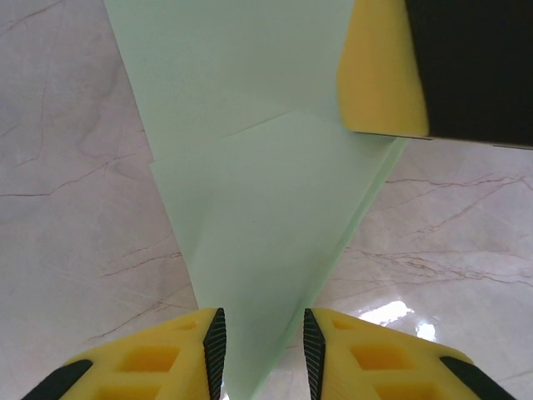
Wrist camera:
the paper @ (267, 206) from gripper fingertips:
3.8 centimetres.
